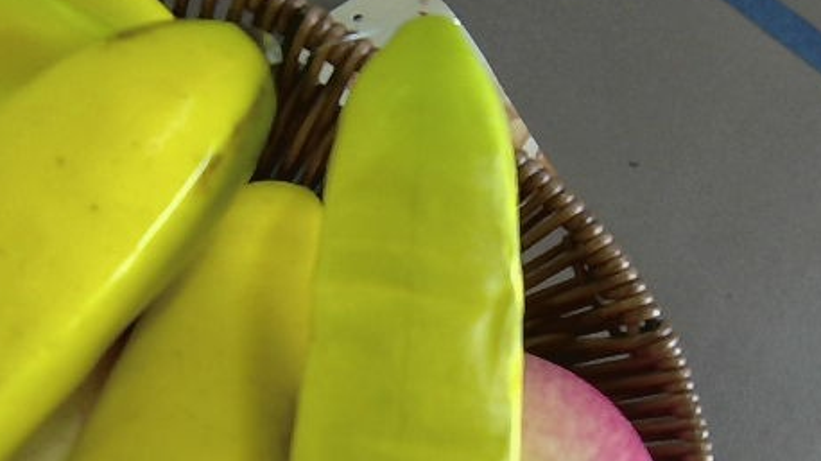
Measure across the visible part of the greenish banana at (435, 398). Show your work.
True size ≈ 3.3 cm
Edges: (300, 394), (520, 402)
Size in pixels = √((520 - 300)² + (402 - 394)²) = 220 px
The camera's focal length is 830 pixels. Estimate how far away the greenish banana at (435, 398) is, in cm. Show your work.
Distance from the camera = focal length × true size / size in pixels = 830 × 3.3 / 220 = 12.4 cm
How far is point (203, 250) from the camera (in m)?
0.152
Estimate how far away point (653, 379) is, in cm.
19.2
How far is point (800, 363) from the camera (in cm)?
24.1
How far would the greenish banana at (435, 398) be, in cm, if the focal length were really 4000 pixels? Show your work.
Distance from the camera = focal length × true size / size in pixels = 4000 × 3.3 / 220 = 60.0 cm
